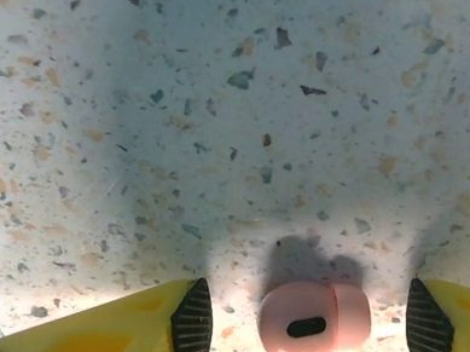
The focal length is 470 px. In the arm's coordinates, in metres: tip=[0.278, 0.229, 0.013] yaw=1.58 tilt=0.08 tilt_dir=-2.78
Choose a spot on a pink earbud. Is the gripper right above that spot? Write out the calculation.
Pink earbud: at (308, 319)
Going straight down, the gripper lands at: (308, 304)
Error right in the image ~ 0.000 m
Error up in the image ~ 0.003 m
Image right, in the arm's axes = (cos(yaw), sin(yaw)) = (cos(1.58), sin(1.58)) = (-0.009, 1.000)
Image up, in the arm's axes = (-sin(yaw), cos(yaw)) = (-1.000, -0.009)
Move = error right * image right + error up * image up = 0.000 * (-0.009, 1.000) + 0.003 * (-1.000, -0.009) = (-0.003, 0.000) m
Target = tip + move = (0.278, 0.229) + (-0.003, 0.000) = (0.275, 0.229) m
Distance to move = sqrt((-0.003)**2 + 0.000**2) = 0.003 m
Lined up (within 0.02 m)? 0.003 < 0.02, so yes
